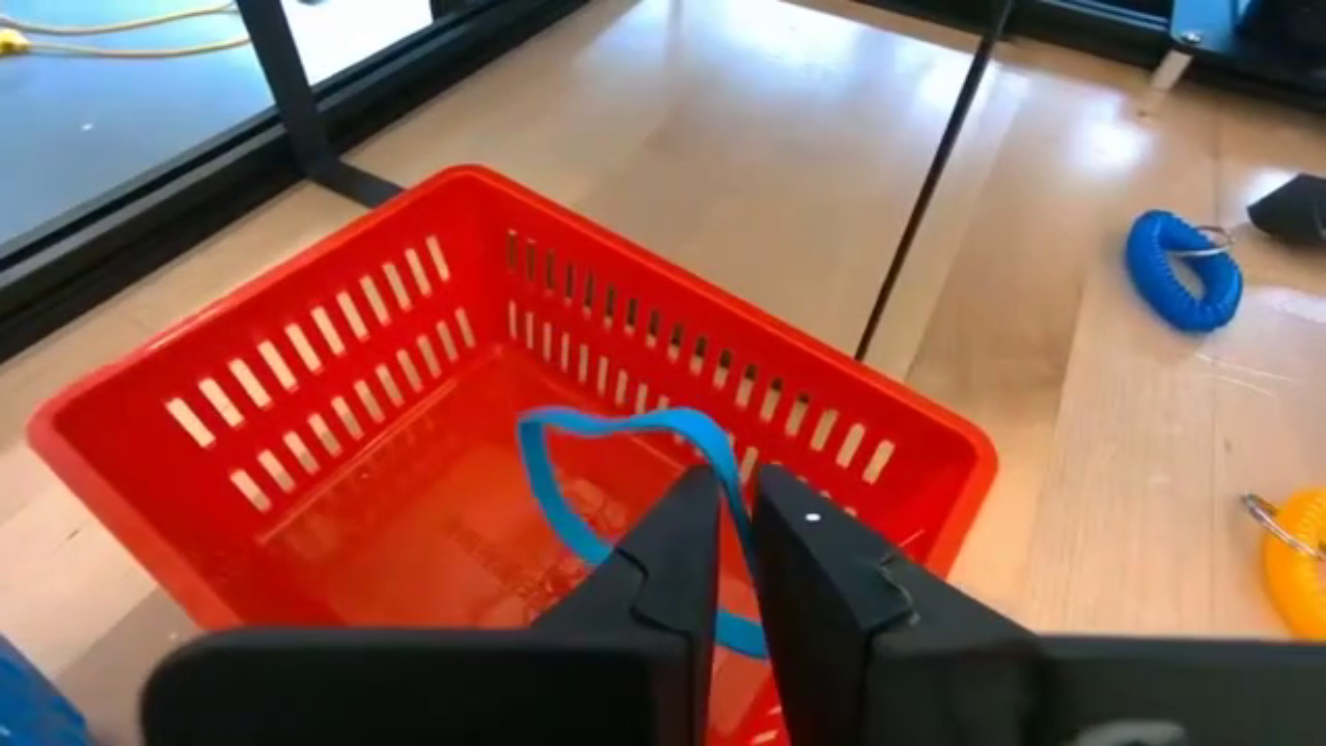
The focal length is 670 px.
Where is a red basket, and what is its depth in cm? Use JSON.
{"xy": [282, 448], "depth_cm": 16.4}
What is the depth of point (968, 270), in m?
0.26
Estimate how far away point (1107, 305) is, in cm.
24.7
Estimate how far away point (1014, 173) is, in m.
0.30
